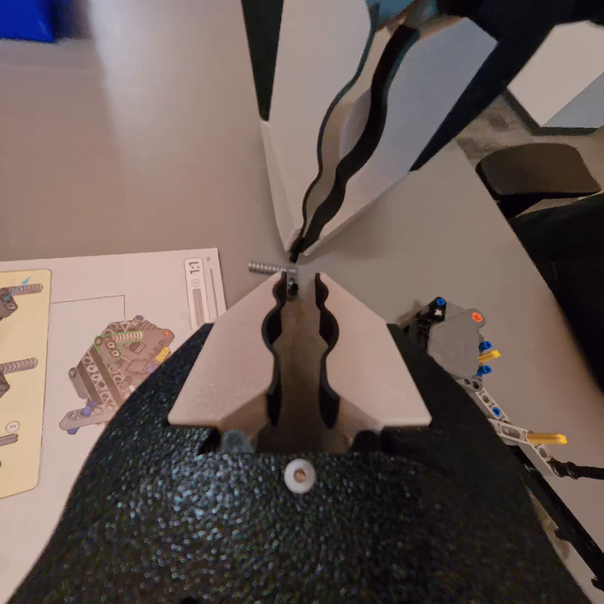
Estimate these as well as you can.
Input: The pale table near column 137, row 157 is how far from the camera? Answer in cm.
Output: 17.2 cm
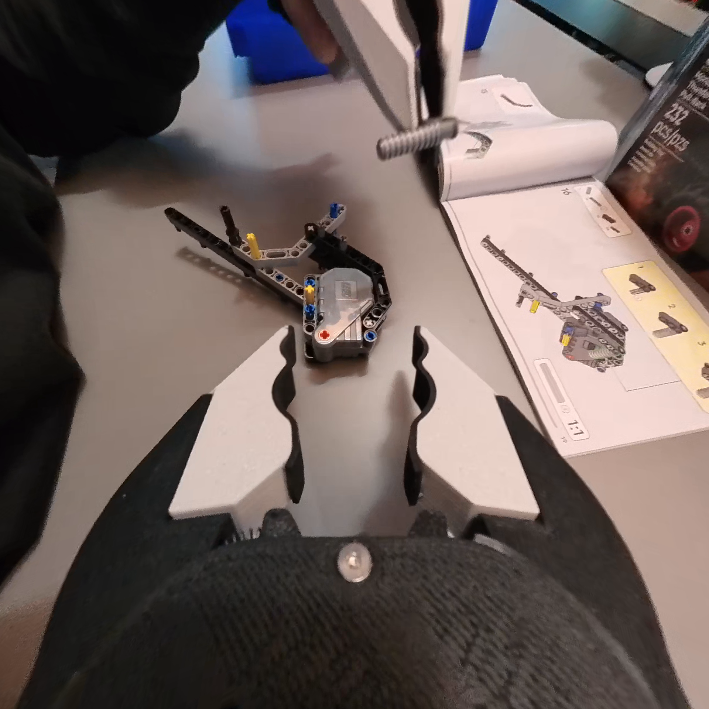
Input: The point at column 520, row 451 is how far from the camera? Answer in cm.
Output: 7.3 cm
